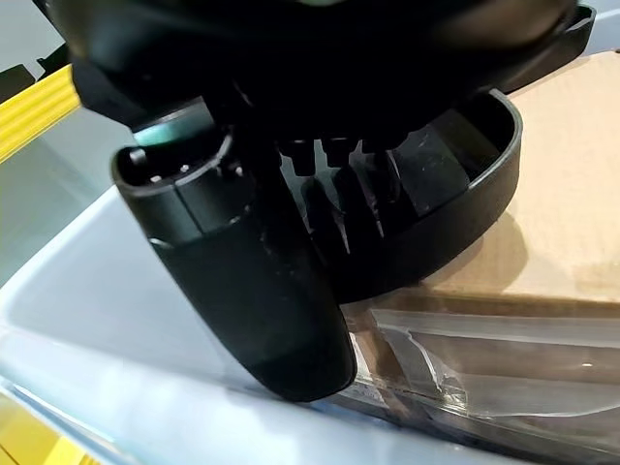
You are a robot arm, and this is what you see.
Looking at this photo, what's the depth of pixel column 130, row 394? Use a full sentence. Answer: Pixel column 130, row 394 appears at a camera distance of 11 centimetres.
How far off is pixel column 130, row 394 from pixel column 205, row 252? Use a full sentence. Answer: Between pixel column 205, row 252 and pixel column 130, row 394, the distance is 9 centimetres.
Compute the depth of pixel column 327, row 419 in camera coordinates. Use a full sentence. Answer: The distance between the camera and pixel column 327, row 419 comes out to 9 centimetres.
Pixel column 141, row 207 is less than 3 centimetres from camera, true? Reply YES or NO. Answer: NO.
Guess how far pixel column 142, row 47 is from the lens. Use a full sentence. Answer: The distance from the camera to pixel column 142, row 47 is 4 centimetres.
